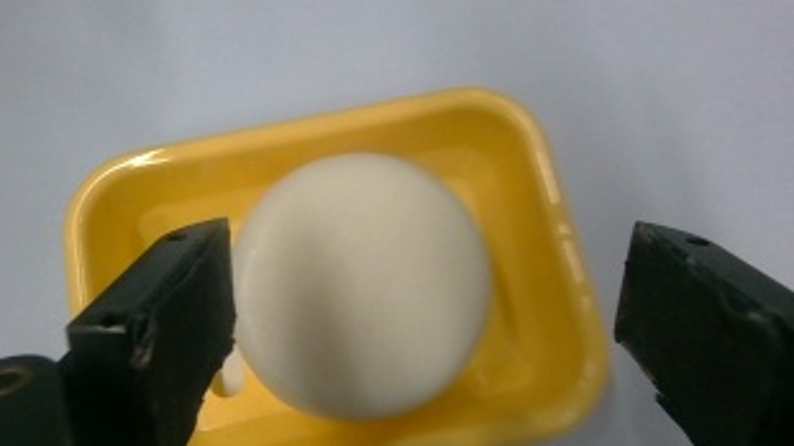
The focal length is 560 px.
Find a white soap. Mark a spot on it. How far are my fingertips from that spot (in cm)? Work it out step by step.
Where the fingertips would meet: at (414, 262), depth ≈ 11.2 cm
White soap: at (357, 255), depth ≈ 13.2 cm
Ahead = object depth − fingertip depth = 13.2 − 11.2 = 2.0 cm
Right of the fingertips ≈ -1.2 cm
Down from the fingertips ≈ -0.1 cm
Distance = √(ahead² + right² + down²) = √(2.0² + (-1.2)² + (-0.1)²) = 2.3 cm
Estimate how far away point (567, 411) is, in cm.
13.6
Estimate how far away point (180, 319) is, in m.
0.073
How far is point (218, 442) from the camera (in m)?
0.153
